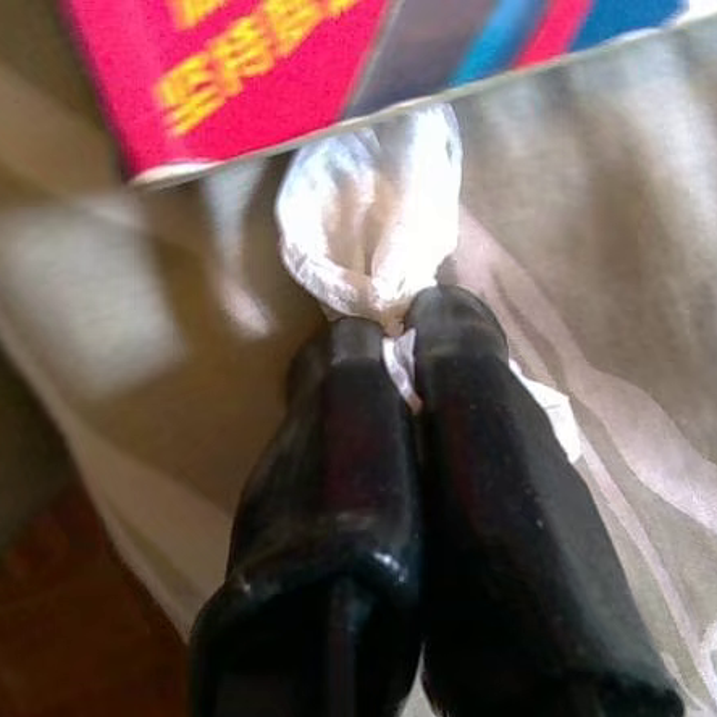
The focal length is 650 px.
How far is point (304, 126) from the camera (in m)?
0.067
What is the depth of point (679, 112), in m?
0.094
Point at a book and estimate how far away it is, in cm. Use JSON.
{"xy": [333, 67], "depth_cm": 6.5}
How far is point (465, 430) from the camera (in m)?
0.066
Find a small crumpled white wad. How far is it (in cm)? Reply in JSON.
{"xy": [367, 212], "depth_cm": 9.2}
